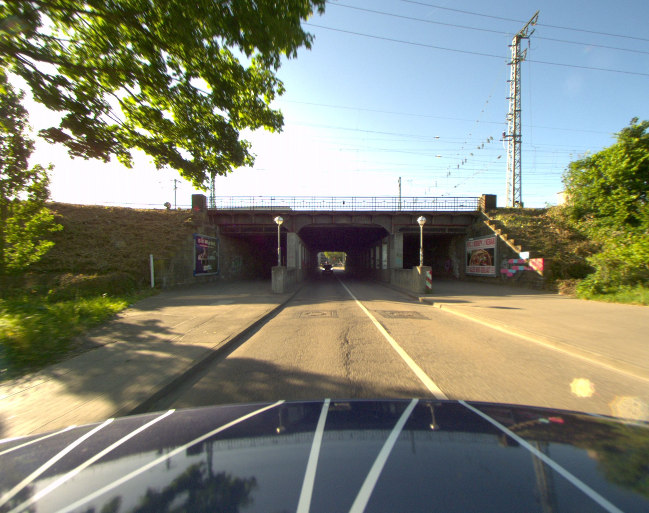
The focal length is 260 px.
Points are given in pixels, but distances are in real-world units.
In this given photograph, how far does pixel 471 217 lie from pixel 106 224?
2546cm

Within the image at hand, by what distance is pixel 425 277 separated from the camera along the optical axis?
1352 centimetres

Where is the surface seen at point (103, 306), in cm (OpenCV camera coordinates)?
(-730, 167, 862)

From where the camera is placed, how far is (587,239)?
1507 centimetres

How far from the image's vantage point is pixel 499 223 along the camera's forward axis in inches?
706

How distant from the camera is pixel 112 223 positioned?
1644 centimetres

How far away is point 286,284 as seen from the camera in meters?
14.6

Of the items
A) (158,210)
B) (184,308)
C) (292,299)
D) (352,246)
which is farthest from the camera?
(352,246)

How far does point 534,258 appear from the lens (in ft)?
46.8

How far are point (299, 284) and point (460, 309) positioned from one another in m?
13.7

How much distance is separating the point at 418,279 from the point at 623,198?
1246 cm

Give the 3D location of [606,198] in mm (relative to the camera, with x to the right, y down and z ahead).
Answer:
(16459, -3326, 15118)

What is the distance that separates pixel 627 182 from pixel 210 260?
2630 centimetres

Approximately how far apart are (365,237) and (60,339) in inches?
971

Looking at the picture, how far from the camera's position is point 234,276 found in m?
24.1

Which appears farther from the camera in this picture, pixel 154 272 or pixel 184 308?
pixel 154 272

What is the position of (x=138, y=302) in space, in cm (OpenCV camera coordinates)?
(-734, 184, 1029)

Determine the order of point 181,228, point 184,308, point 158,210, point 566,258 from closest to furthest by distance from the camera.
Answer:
point 184,308 → point 566,258 → point 181,228 → point 158,210

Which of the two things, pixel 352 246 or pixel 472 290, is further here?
pixel 352 246

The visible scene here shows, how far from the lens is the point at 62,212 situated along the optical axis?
16.1m

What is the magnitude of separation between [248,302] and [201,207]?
39.3ft

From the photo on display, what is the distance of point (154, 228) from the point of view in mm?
16777

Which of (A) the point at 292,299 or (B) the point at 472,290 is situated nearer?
(A) the point at 292,299
